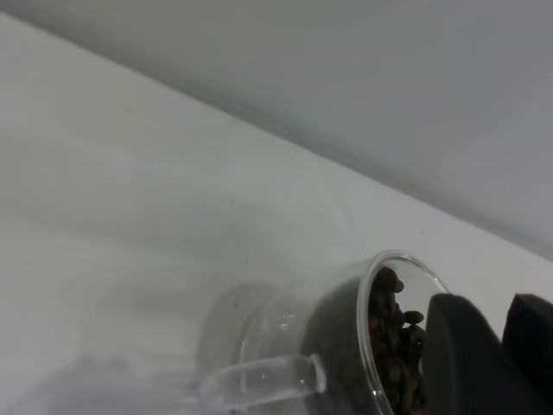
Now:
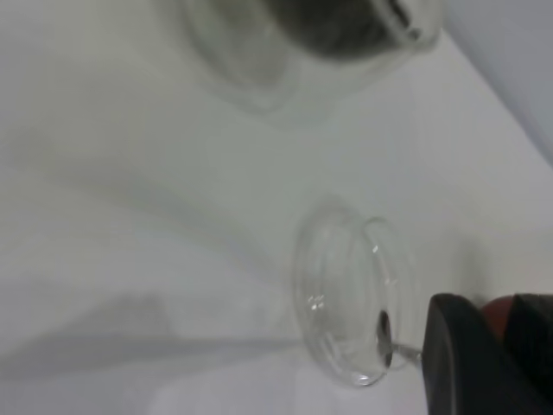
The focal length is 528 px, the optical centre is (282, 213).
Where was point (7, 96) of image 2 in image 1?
out of view
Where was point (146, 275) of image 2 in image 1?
out of view
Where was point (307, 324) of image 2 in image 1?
out of view
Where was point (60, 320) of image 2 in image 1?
out of view
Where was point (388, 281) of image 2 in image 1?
out of view
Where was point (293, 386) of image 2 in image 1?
out of view
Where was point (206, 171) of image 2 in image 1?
out of view
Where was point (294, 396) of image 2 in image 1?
out of view
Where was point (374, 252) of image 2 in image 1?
out of view
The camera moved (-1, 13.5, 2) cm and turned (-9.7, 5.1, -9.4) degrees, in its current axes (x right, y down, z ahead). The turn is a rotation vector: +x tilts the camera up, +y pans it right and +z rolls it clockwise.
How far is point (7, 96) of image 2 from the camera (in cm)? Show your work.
Same point in image 1: out of view, so can't triangulate
Depth ≈ 14.7 cm
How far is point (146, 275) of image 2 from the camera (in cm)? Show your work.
Same point in image 1: out of view, so can't triangulate
Depth ≈ 17.2 cm
